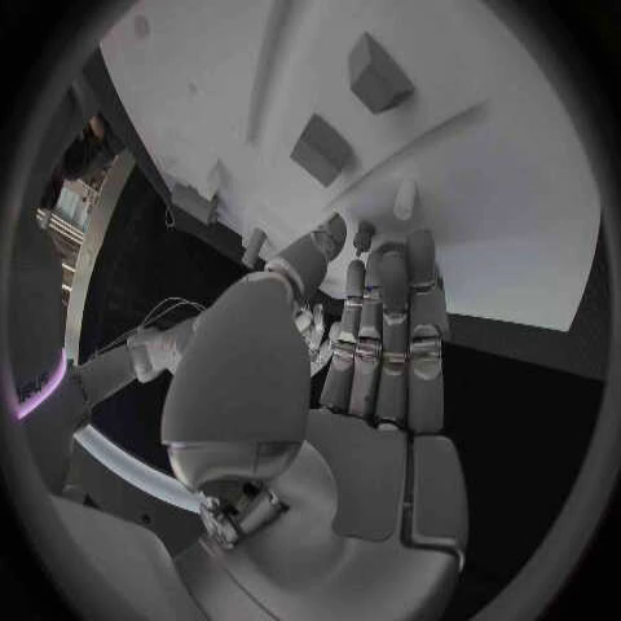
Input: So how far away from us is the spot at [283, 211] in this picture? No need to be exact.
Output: around 14 centimetres
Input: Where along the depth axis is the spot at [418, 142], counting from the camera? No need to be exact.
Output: around 5 centimetres
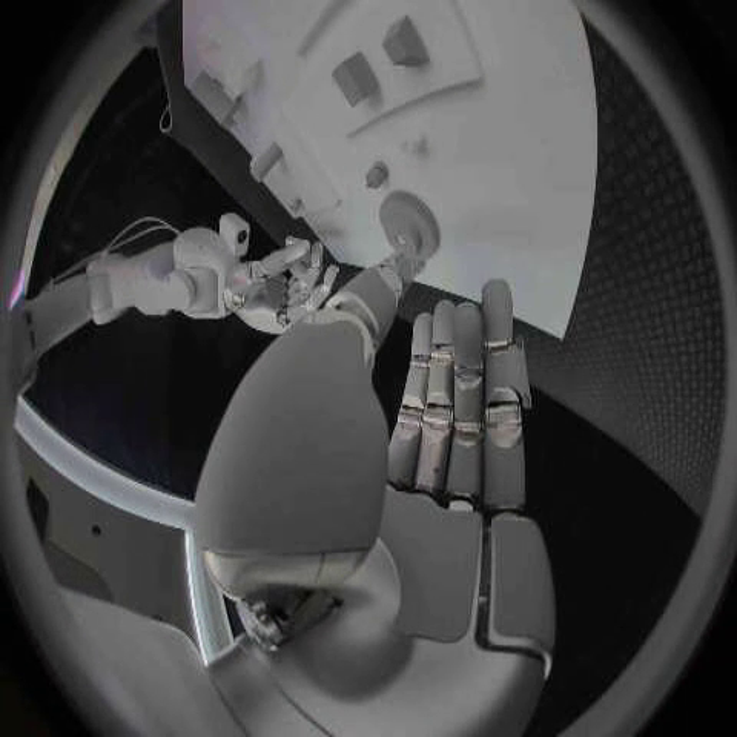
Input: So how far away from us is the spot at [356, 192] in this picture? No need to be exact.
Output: around 18 centimetres
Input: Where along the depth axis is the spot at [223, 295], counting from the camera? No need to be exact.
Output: around 25 centimetres
